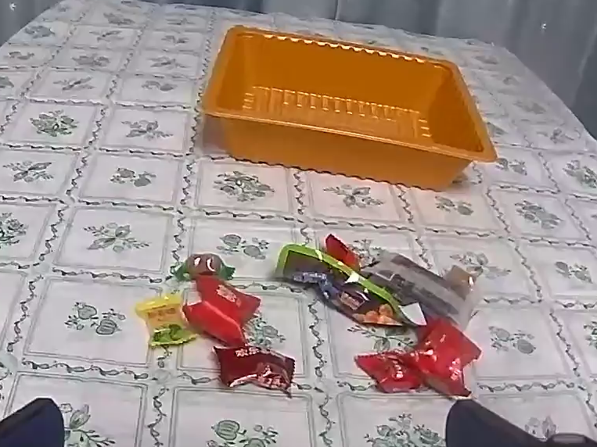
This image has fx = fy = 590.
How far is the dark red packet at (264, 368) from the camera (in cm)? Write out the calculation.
True size ≈ 4.8 cm
Edges: (218, 363), (292, 372)
Size in pixels = sqrt((292 - 218)^2 + (372 - 363)^2) = 75 px
Distance from the camera = focal length * true size / size in pixels = 590 * 4.8 / 75 = 37.8 cm
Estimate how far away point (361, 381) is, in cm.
37.2
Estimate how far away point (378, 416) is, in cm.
35.2
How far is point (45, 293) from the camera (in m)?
0.40
